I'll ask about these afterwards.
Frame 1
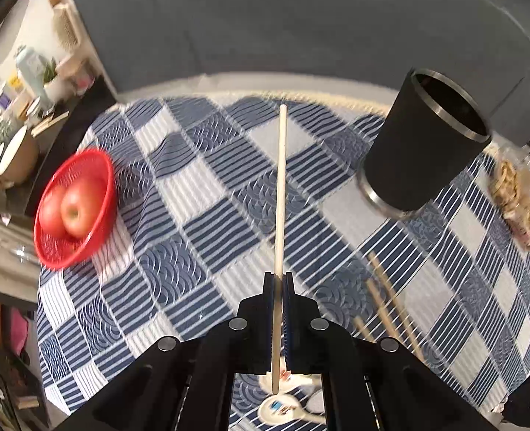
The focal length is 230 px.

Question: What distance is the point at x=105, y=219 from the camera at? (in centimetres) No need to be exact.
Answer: 23 centimeters

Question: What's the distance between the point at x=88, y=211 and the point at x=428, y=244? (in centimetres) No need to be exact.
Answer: 44 centimeters

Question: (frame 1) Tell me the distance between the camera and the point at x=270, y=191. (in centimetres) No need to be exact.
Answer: 28 centimeters

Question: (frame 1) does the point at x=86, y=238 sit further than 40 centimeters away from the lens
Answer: No

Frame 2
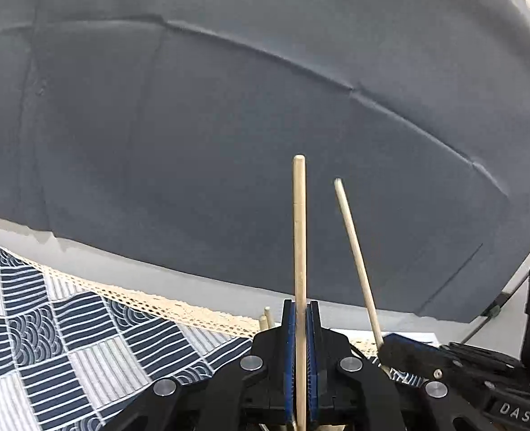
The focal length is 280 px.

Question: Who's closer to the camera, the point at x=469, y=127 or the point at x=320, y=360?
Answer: The point at x=320, y=360

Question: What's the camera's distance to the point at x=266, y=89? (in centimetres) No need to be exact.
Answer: 27 centimeters

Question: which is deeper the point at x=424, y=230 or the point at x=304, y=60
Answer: The point at x=424, y=230

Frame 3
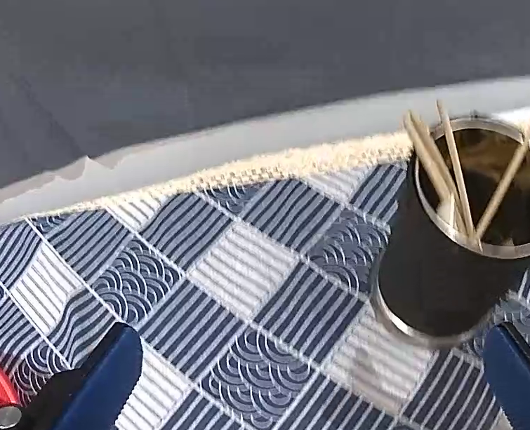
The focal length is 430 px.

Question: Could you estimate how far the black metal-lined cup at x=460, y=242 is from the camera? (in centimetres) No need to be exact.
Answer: 21 centimeters

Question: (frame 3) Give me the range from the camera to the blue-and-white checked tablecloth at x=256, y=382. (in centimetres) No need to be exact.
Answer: 34 centimeters

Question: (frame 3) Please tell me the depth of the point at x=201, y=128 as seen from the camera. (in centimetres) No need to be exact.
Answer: 48 centimeters

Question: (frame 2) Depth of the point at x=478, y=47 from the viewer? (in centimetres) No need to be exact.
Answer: 23 centimeters

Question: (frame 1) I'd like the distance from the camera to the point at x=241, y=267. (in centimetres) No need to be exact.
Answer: 25 centimeters

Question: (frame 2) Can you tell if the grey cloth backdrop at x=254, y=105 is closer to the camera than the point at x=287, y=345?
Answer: No

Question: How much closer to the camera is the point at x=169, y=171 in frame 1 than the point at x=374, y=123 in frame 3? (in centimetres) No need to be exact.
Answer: 18 centimeters

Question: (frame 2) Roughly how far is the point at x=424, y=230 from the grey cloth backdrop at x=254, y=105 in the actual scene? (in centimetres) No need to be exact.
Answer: 30 centimeters

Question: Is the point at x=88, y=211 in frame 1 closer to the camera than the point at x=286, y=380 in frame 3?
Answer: Yes

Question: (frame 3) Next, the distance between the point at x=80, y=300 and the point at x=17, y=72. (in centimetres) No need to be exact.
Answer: 23 centimeters

